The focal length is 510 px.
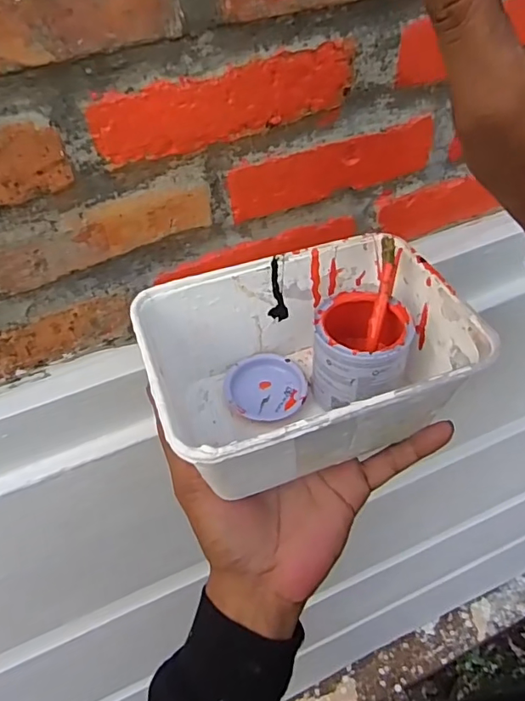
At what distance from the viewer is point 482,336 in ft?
0.888

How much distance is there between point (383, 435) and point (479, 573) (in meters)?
1.431

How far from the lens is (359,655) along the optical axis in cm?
137.6

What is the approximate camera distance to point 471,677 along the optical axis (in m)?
1.427

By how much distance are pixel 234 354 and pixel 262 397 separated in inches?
1.40

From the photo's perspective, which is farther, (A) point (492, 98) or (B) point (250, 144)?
(B) point (250, 144)

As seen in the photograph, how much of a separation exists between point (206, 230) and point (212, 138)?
0.067 m

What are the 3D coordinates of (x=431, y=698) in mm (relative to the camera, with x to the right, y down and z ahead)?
(469, 960, 1419)

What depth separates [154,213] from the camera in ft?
1.085

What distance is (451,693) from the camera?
1.412 metres

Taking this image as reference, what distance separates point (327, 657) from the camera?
1.382 m

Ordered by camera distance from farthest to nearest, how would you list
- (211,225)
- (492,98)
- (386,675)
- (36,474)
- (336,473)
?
(386,675) → (36,474) → (211,225) → (336,473) → (492,98)

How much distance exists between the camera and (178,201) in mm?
331

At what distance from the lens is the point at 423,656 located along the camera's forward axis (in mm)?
1376

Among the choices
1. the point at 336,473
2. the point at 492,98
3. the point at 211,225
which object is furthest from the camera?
the point at 211,225

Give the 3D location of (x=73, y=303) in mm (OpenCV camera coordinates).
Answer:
(-129, -32, 349)

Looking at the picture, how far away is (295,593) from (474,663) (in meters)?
1.467

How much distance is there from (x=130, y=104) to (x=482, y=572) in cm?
158.4

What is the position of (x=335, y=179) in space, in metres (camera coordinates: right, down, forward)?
(0.053, -0.123, 0.369)

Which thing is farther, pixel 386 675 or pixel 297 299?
pixel 386 675

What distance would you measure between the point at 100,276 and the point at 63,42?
0.142 metres

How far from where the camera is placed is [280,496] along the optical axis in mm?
311

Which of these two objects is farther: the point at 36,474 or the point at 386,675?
the point at 386,675
